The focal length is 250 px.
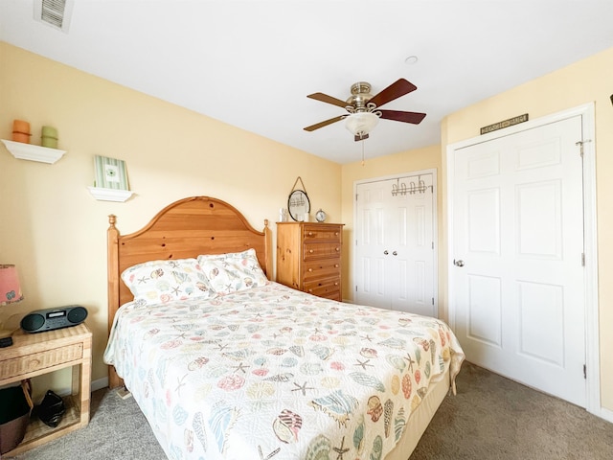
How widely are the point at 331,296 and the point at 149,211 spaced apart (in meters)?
2.35

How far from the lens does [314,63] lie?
1803 millimetres

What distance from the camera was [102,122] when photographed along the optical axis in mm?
2025

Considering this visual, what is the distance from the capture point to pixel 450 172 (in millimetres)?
2527

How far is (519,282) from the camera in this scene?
212 cm

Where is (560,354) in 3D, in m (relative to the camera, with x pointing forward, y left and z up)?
(1.90, -1.93, -0.94)

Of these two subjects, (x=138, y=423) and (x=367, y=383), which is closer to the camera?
(x=367, y=383)

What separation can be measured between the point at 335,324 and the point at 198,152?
84.6 inches

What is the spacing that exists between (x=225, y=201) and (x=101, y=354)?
1.69 meters

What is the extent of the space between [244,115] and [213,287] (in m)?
1.76

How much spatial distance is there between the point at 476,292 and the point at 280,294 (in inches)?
73.0

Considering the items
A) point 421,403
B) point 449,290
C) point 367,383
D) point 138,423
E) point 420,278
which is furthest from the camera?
point 420,278

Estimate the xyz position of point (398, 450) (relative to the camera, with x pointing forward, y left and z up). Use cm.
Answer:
(111, -41, -98)

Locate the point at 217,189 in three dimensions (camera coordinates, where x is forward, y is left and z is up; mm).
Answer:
(2736, 967, 444)

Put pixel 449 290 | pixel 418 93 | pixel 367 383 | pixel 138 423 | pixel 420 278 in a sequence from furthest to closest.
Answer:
pixel 420 278, pixel 449 290, pixel 418 93, pixel 138 423, pixel 367 383

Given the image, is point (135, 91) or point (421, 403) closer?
point (421, 403)

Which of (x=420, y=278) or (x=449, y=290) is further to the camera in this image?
(x=420, y=278)

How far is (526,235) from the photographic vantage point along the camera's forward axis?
6.81 ft

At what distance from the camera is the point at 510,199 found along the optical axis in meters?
2.16

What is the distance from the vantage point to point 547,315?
1.97 m

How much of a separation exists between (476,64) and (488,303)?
1977 mm

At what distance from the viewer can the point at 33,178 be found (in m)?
1.73

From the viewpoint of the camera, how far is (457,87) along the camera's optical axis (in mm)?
2094
